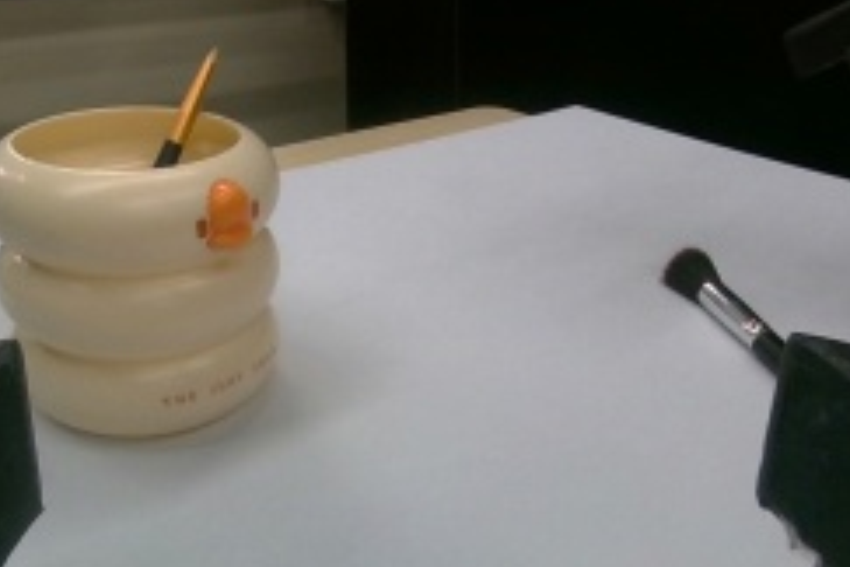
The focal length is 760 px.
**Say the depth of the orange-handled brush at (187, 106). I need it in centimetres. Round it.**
29 centimetres

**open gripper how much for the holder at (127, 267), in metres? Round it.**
0.09 metres

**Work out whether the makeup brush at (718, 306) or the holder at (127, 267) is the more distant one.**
The makeup brush

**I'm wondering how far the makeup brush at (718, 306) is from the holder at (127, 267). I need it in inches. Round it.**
11 inches

